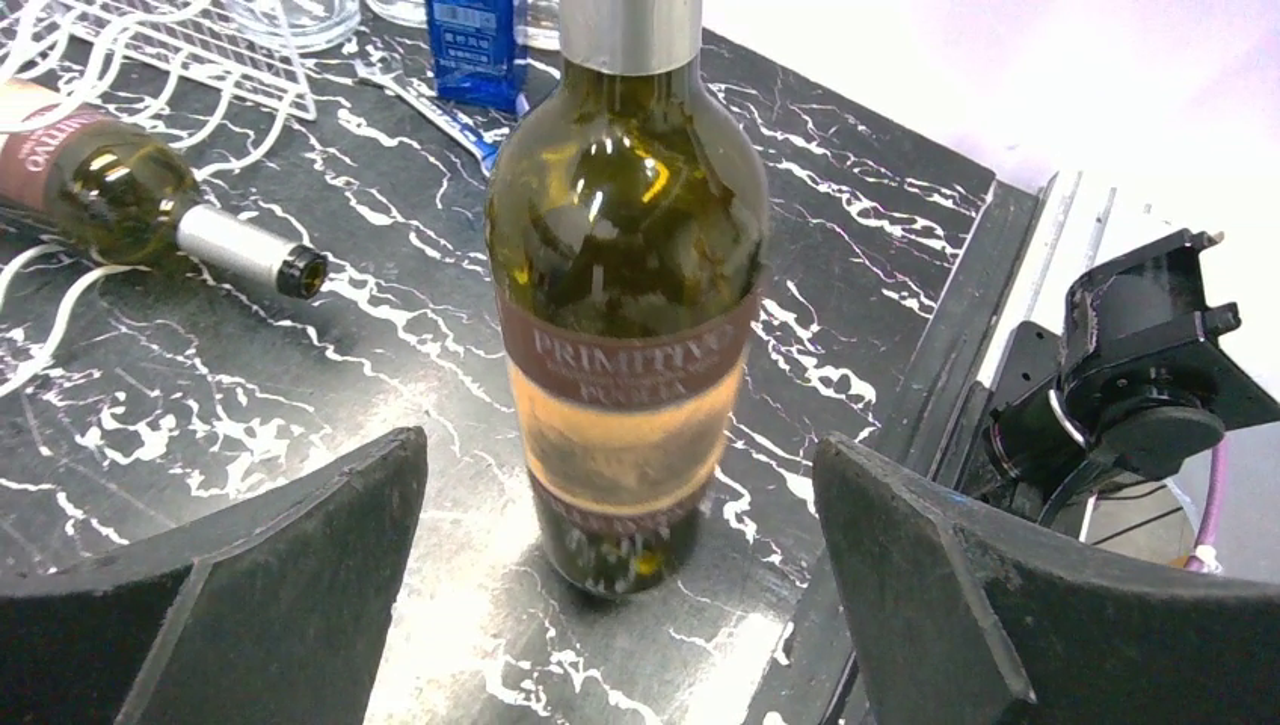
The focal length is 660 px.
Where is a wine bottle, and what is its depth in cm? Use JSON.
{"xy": [628, 192], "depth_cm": 14.1}
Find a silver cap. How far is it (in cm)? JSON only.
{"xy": [624, 37], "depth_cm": 12.5}
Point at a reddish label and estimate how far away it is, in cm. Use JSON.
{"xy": [610, 373], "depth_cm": 16.3}
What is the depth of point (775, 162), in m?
0.500
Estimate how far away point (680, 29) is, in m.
0.127
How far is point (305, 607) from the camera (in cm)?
9.4
